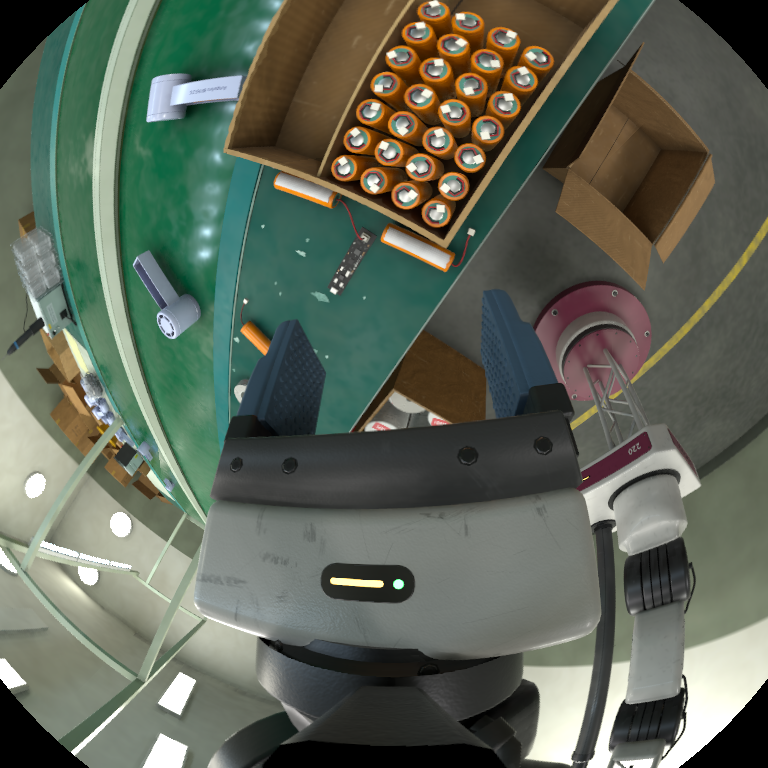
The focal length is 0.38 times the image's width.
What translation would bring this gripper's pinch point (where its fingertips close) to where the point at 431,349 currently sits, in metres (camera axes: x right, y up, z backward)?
(0.181, 0.113, -0.998)

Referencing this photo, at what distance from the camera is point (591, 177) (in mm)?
601

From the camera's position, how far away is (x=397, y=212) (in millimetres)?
190

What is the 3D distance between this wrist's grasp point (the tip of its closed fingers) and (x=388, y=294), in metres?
0.203

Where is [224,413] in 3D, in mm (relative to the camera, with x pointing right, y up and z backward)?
(-368, -68, -603)

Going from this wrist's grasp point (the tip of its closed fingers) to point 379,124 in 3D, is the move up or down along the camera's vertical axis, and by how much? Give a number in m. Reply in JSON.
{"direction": "up", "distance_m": 0.162}

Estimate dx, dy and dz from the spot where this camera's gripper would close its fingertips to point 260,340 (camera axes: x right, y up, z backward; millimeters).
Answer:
(-184, 41, -265)

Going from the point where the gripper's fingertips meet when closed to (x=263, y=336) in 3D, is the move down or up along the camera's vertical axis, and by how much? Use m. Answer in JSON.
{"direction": "up", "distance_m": 0.048}

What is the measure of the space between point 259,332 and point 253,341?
0.016 metres

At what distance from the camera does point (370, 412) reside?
1.067m

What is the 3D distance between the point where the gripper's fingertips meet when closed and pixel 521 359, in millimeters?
62

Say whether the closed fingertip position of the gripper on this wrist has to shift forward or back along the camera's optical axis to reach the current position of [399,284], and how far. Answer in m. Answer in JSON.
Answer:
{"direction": "forward", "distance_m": 0.175}

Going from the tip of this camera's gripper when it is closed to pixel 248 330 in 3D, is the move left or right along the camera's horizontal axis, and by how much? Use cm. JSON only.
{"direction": "left", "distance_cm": 20.0}

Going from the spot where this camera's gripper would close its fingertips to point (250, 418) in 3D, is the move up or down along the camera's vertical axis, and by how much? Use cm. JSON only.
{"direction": "down", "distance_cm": 3.3}

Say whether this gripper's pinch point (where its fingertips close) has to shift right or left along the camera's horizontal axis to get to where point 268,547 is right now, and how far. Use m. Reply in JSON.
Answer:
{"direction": "left", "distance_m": 0.031}

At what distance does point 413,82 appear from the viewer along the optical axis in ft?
0.450

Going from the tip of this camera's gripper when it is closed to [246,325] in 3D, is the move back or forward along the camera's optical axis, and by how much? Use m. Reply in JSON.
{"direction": "forward", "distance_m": 0.254}

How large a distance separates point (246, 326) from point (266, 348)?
4.4 cm

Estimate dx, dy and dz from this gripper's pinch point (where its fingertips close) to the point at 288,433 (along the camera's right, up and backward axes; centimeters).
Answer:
(-4.0, -4.0, 2.6)

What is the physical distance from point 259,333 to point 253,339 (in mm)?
12
